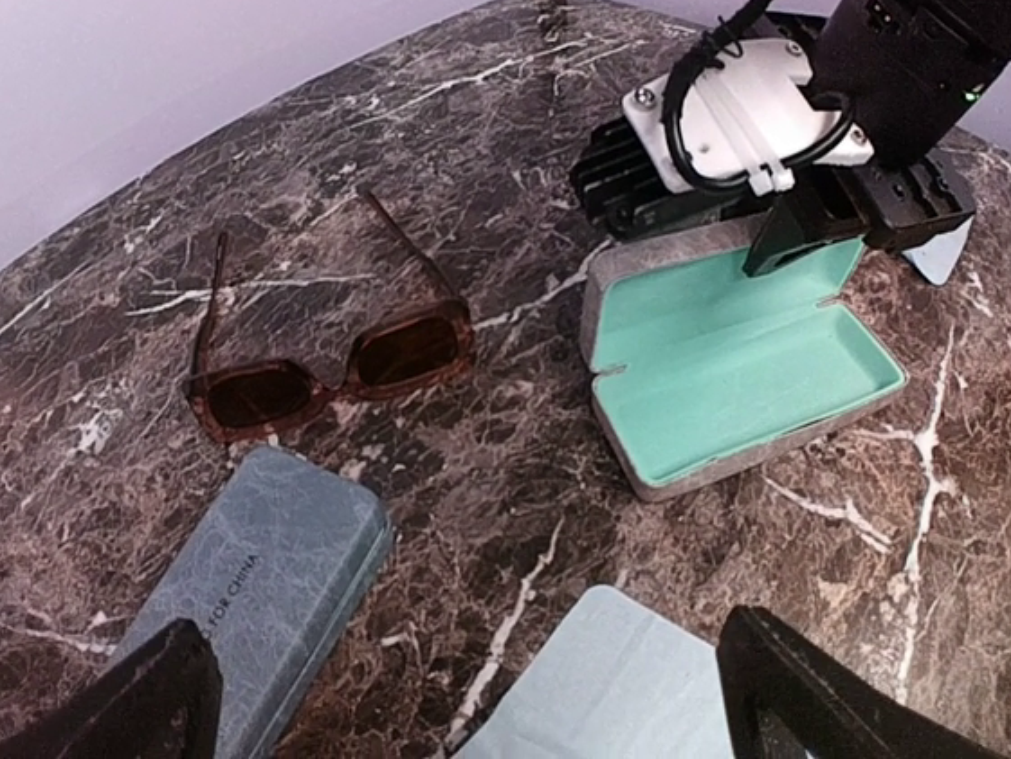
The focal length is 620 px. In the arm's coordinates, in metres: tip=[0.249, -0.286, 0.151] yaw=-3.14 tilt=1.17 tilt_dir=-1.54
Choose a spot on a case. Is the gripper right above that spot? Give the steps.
Case: at (727, 370)
Spot straight below the gripper: (497, 735)
Offset right in the picture ≈ 0.124 m
Offset up in the picture ≈ 0.163 m
Picture right, in the arm's axes = (cos(yaw), sin(yaw)) = (cos(-3.14), sin(-3.14)) = (-1.000, -0.002)
Picture up, in the arm's axes = (-sin(yaw), cos(yaw)) = (0.002, -1.000)
Move = offset right × picture right + offset up × picture up = 0.124 × (-1.000, -0.002) + 0.163 × (0.002, -1.000) = (-0.124, -0.163) m
Target = tip + move = (0.249, -0.286) + (-0.124, -0.163) = (0.125, -0.449) m
Length of the move = √((-0.124)² + (-0.163)²) = 0.205 m
Lined up (within 0.02 m)? 0.205 ≥ 0.02, so no
